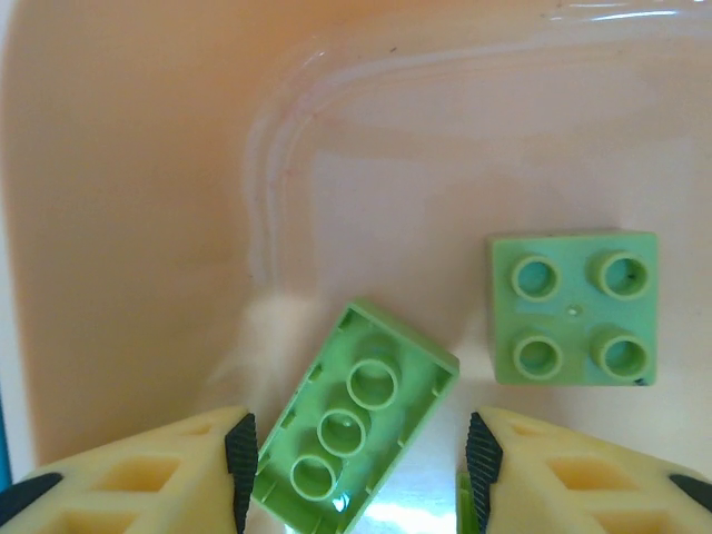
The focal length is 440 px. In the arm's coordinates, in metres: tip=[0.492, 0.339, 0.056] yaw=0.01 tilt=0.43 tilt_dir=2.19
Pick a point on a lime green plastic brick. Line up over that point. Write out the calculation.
Lime green plastic brick: pixel (362, 403)
Where the gripper would land: (375, 401)
Offset right in the image: about -0.003 m
Offset up in the image: about -0.001 m
Image right, in the arm's axes = (cos(yaw), sin(yaw)) = (cos(0.01), sin(0.01)) = (1.000, 0.010)
Image up, in the arm's axes = (-sin(yaw), cos(yaw)) = (-0.010, 1.000)
Move = offset right * image right + offset up * image up = -0.003 * (1.000, 0.010) + (-0.001) * (-0.010, 1.000) = (-0.003, -0.001) m
Goal = tip + move = (0.492, 0.339) + (-0.003, -0.001) = (0.489, 0.338) m
Length of the move = sqrt((-0.003)^2 + (-0.001)^2) = 0.003 m
Lined up before moving (within 0.02 m)? 0.003 < 0.02, so yes
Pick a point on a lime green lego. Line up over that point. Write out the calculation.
Lime green lego: pixel (463, 500)
Where the gripper would land: (375, 401)
Offset right in the image: about 0.022 m
Offset up in the image: about -0.029 m
Image right, in the arm's axes = (cos(yaw), sin(yaw)) = (cos(0.01), sin(0.01)) = (1.000, 0.010)
Image up, in the arm's axes = (-sin(yaw), cos(yaw)) = (-0.010, 1.000)
Move = offset right * image right + offset up * image up = 0.022 * (1.000, 0.010) + (-0.029) * (-0.010, 1.000) = (0.022, -0.029) m
Goal = tip + move = (0.492, 0.339) + (0.022, -0.029) = (0.514, 0.310) m
Length of the move = sqrt(0.022^2 + (-0.029)^2) = 0.036 m
Lined up before moving (within 0.02 m)? 0.036 >= 0.02, so no
